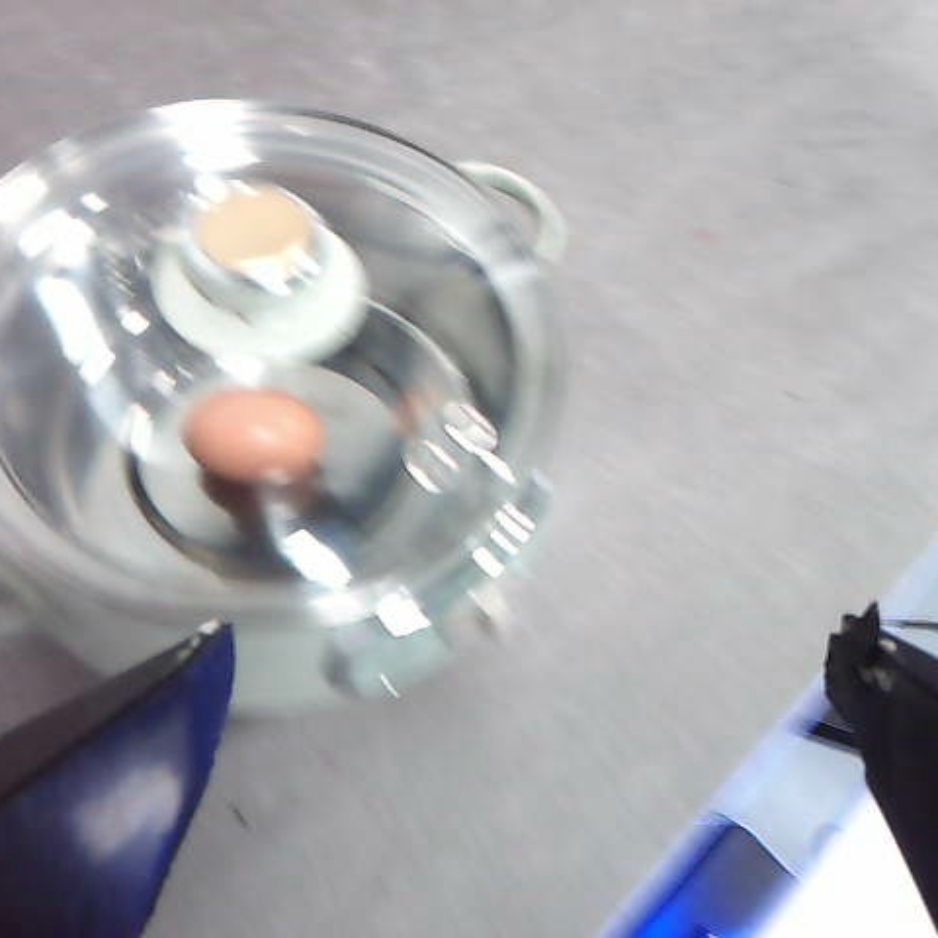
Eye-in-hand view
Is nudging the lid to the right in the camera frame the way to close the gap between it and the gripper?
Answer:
yes
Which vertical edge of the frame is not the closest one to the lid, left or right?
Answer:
right
